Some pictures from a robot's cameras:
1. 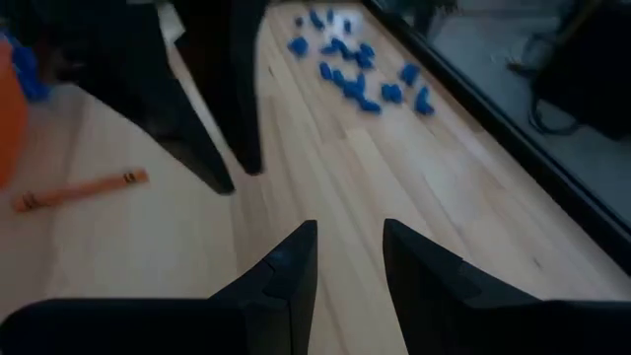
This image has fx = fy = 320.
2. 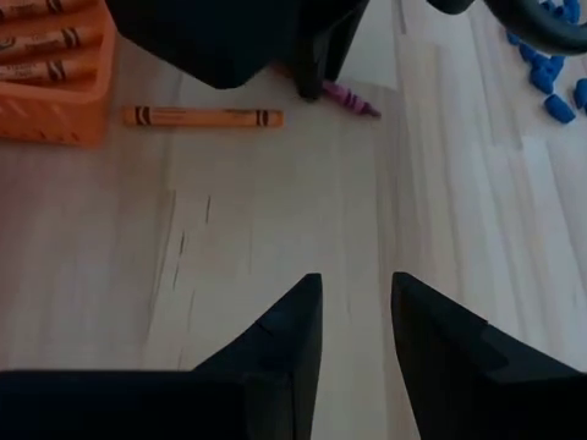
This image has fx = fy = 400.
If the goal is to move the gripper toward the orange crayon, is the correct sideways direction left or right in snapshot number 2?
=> left
